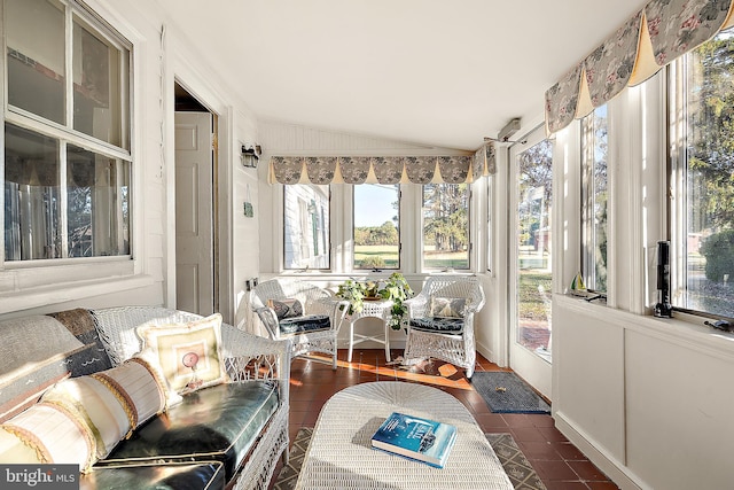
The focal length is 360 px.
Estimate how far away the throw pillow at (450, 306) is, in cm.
352.9
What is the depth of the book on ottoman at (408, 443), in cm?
139.4
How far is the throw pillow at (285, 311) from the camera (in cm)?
341.6
